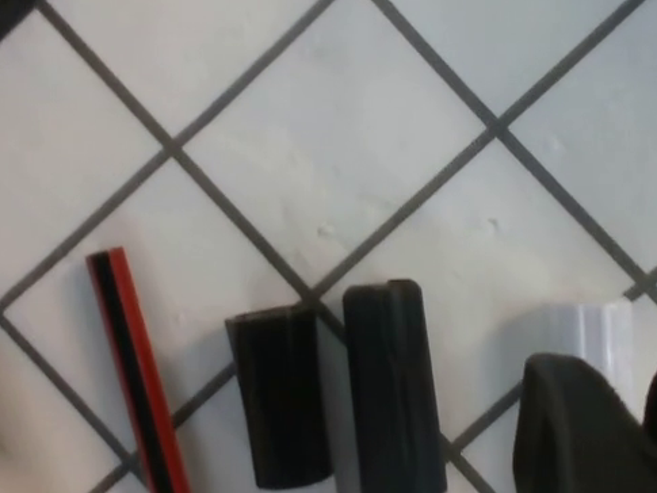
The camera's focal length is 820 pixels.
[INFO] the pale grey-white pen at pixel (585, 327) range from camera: 14.2 centimetres
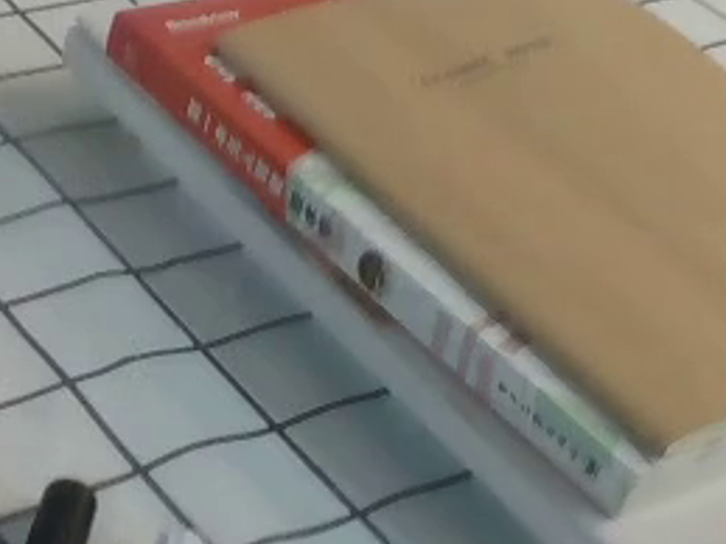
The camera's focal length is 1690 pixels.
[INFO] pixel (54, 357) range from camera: 48.8 centimetres
